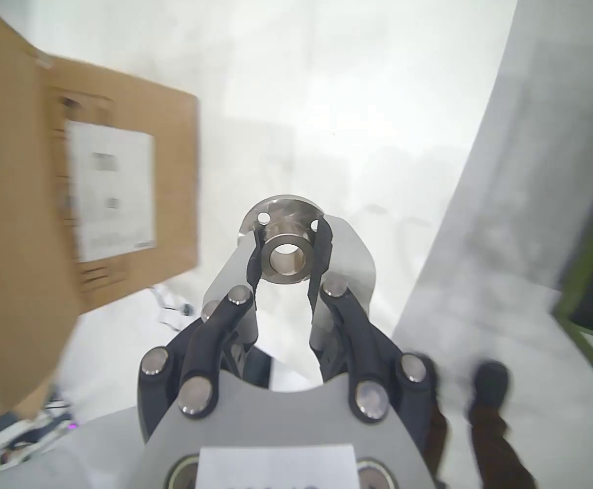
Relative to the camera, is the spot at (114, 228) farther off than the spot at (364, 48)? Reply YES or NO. YES
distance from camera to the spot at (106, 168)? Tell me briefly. I'd estimate 21.0 centimeters.
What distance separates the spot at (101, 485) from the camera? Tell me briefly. That's 36.6 centimeters.
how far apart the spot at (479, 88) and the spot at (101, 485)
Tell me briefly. Looks like 75.6 centimeters.
